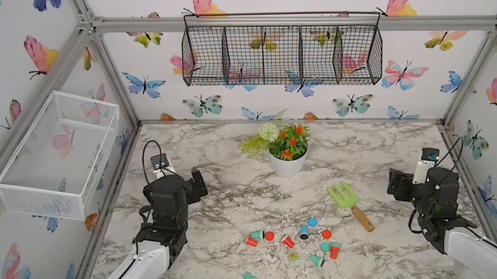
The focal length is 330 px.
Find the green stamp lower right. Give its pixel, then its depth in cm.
(319, 262), 87.6 cm
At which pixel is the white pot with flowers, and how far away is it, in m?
(286, 145), 0.972 m
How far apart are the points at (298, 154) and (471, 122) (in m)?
0.638
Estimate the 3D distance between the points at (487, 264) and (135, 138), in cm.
114.5
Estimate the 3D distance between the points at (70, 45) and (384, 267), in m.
1.034
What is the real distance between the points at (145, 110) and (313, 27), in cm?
69.8
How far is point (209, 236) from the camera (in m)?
0.950
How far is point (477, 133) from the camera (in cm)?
110.6
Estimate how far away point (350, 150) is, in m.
1.147
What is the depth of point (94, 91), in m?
1.025
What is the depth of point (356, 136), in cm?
119.4
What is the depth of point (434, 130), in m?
1.218
